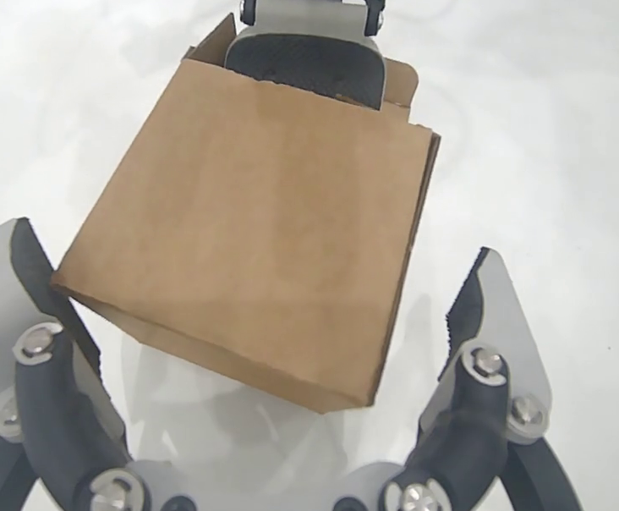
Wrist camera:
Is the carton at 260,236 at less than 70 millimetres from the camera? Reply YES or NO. NO.
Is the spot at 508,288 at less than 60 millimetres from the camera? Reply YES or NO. NO.
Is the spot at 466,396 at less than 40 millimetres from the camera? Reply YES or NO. NO.
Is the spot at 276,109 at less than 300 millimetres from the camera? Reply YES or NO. YES.
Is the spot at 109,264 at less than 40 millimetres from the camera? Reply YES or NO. NO.
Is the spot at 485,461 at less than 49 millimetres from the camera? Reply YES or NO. NO.
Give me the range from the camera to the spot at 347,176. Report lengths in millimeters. 107 millimetres.
